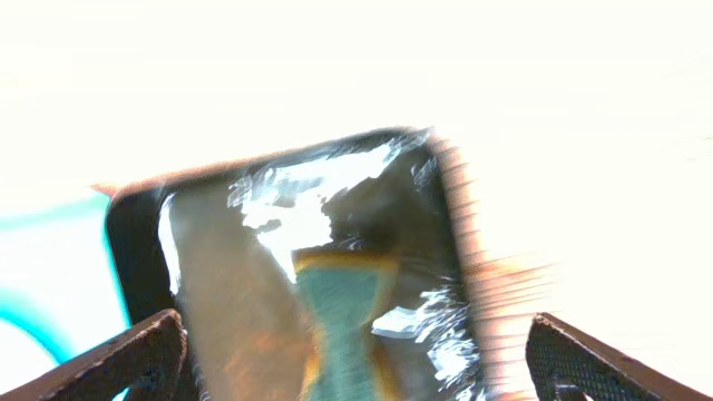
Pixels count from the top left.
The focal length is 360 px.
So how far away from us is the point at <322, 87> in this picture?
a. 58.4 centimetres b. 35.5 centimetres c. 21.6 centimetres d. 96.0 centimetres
c
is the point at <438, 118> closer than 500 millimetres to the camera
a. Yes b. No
a
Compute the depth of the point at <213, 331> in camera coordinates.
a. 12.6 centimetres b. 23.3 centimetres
b
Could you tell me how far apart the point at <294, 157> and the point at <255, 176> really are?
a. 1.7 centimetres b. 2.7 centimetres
b
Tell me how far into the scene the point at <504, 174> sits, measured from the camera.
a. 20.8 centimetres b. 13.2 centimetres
a
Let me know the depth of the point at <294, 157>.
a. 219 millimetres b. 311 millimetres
a
